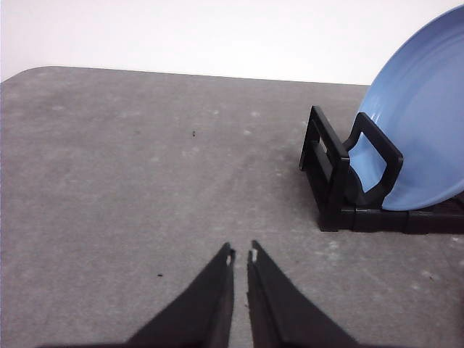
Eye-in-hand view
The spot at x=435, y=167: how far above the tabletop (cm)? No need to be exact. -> Approx. 6 cm
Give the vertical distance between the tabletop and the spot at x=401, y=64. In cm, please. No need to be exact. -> Approx. 12 cm
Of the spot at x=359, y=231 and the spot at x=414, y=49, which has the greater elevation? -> The spot at x=414, y=49
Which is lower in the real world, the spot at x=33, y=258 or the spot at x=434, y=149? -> The spot at x=33, y=258
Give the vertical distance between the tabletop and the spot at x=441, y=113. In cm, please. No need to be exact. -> Approx. 10 cm
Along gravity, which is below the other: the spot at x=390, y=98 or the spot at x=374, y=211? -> The spot at x=374, y=211
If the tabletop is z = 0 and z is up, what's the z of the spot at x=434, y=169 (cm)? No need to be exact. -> Approx. 6 cm
